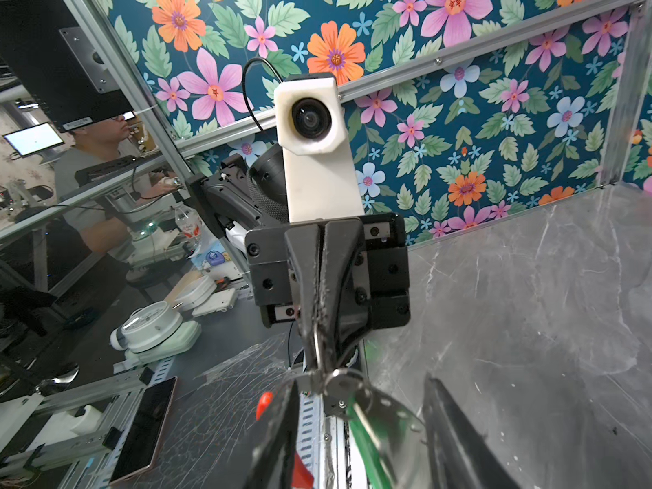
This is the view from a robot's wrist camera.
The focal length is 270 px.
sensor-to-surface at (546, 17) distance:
0.479 metres
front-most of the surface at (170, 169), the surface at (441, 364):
the surface at (441, 364)
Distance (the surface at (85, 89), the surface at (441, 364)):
0.888 metres
